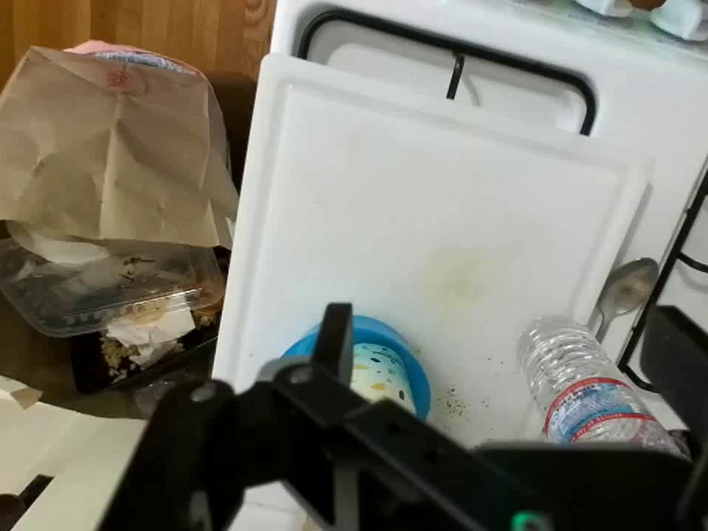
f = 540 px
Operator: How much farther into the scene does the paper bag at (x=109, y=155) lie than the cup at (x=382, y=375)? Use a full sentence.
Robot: The range offset of the paper bag at (x=109, y=155) beyond the cup at (x=382, y=375) is 8.6 in.
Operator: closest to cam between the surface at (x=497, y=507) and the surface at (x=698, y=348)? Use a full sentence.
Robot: Between the surface at (x=497, y=507) and the surface at (x=698, y=348), the one closer to the camera is the surface at (x=497, y=507).
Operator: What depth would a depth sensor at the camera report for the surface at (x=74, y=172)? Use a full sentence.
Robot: Looking through the camera, the surface at (x=74, y=172) is about 22.1 in away.
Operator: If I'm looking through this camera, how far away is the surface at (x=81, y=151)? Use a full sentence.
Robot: Relative to the camera, the surface at (x=81, y=151) sits at a depth of 23.0 in.
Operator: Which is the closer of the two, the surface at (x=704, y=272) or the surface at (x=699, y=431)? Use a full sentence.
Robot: In the depth comparison of the surface at (x=704, y=272) and the surface at (x=699, y=431), the closer one is the surface at (x=699, y=431).
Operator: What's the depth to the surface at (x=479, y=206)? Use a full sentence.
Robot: In camera coordinates, the surface at (x=479, y=206) has a depth of 15.6 in.
